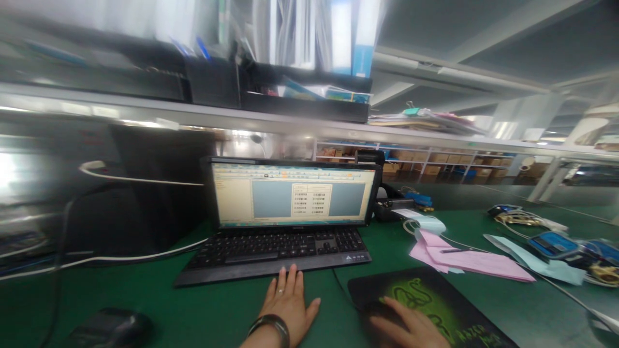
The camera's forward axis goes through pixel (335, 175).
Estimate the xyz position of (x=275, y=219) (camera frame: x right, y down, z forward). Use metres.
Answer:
(-0.170, 0.167, 0.435)

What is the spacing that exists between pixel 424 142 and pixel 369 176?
0.208 m

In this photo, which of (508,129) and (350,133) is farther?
(508,129)

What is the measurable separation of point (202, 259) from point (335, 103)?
0.560m

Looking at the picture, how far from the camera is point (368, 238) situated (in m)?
0.548

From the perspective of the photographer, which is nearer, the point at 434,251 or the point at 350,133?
the point at 350,133

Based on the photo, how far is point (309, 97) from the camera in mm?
307

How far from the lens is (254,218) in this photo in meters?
0.424

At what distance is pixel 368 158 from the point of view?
905mm

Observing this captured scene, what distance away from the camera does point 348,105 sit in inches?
12.50

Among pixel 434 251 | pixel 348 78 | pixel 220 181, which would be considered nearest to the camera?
pixel 348 78

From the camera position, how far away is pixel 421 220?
0.525 metres

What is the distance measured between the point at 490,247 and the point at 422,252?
0.287m

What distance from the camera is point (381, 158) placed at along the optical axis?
0.920 metres

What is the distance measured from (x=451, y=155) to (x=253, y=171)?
690.4 cm

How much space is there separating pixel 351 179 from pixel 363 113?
218 mm

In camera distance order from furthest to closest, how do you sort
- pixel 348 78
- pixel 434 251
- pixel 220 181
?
pixel 434 251
pixel 220 181
pixel 348 78

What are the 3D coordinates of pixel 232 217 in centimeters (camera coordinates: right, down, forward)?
(-27.5, 15.2, 41.1)

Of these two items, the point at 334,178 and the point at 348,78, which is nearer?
the point at 348,78

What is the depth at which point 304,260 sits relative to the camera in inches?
15.23

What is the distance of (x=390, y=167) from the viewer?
5.144 metres

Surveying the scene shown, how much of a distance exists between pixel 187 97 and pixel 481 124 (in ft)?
2.343

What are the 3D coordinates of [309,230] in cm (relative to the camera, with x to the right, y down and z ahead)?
(-8.4, 23.8, 49.2)
